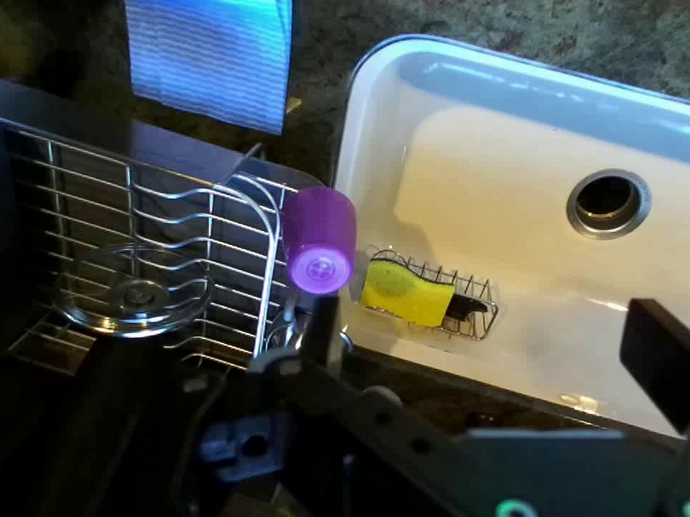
Can you tell how far the spot at (607, 67) is from the camera in centimeters? Leave out the unit. -> 45.5
Can you tell how far the spot at (583, 332) is from the camera in centimeters? Leave out the unit. -> 76.6
Can you tell how far the spot at (360, 220) is from the camera in centimeters? Leave out the unit. -> 71.9
Can you tell how far the spot at (673, 497) is from the camera in centimeters? Leave out the unit. -> 6.8
